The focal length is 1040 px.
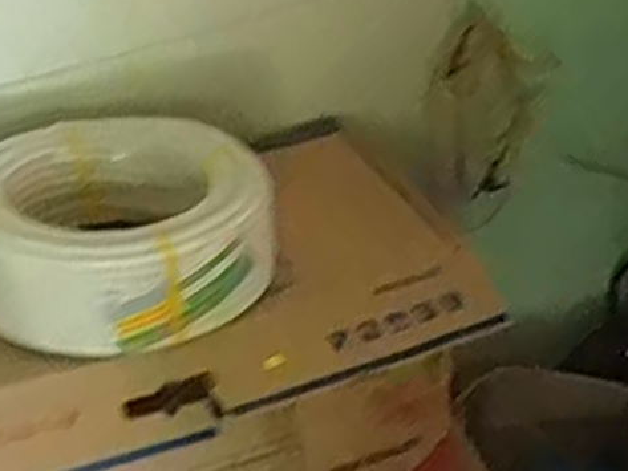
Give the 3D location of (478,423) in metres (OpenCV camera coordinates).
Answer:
(0.283, 0.324, 1.772)

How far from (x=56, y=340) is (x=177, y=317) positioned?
0.495 feet

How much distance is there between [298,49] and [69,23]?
0.440 meters

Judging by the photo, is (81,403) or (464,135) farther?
(464,135)

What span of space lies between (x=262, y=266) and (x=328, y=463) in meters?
0.315

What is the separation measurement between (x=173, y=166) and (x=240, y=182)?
0.160 meters

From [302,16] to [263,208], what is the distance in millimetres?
648

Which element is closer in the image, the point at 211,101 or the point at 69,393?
the point at 69,393

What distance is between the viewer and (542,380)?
1.815m

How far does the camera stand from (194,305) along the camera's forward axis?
4.252ft

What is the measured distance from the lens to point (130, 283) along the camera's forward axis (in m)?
1.238

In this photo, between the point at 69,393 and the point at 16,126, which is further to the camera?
the point at 16,126

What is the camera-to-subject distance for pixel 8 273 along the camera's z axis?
1255 millimetres

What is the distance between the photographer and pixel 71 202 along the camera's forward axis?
154.8 centimetres

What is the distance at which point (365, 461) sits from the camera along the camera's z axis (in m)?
1.511

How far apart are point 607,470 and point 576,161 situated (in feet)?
1.888

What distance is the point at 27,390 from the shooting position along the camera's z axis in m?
1.282

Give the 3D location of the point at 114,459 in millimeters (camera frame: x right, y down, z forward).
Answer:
(-258, 291, 1352)

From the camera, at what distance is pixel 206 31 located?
6.614 ft

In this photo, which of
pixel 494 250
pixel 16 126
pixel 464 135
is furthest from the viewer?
pixel 494 250

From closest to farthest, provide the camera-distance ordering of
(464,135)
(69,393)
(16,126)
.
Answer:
(69,393) < (16,126) < (464,135)

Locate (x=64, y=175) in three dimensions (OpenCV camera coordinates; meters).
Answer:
(-0.366, -0.088, 1.541)

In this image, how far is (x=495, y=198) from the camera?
6.290 ft
